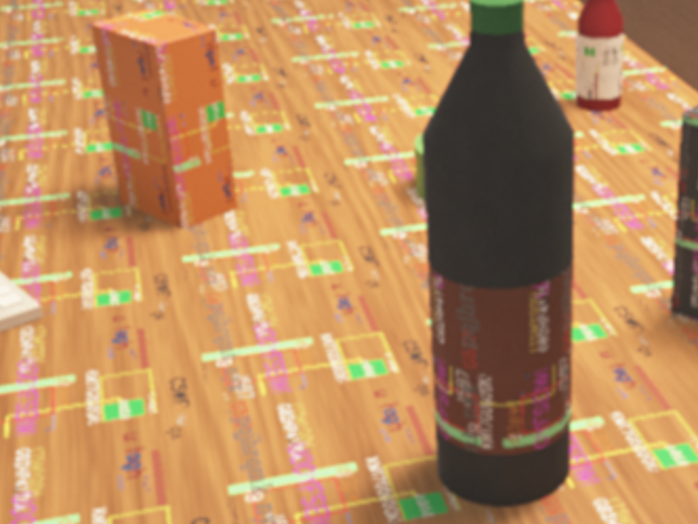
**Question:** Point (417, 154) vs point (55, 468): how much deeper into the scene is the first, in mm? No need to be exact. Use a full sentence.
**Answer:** Measured from the camera, point (417, 154) sits behind point (55, 468) by 337 millimeters.

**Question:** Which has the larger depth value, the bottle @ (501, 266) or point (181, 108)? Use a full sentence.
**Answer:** Between point (181, 108) and the bottle @ (501, 266), the one that lies farther from the camera is point (181, 108).

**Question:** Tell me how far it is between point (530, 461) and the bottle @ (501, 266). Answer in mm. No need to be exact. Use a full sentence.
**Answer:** The distance from point (530, 461) to the bottle @ (501, 266) is 139 millimeters.

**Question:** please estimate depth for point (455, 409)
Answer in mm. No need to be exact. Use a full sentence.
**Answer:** The camera sees point (455, 409) at a depth of 790 millimeters.

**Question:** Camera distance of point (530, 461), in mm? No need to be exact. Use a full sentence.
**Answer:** From the lens, point (530, 461) is about 793 millimeters away.

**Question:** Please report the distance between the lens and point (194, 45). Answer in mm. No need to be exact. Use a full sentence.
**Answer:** Point (194, 45) lies at roughly 1159 millimeters from the camera.

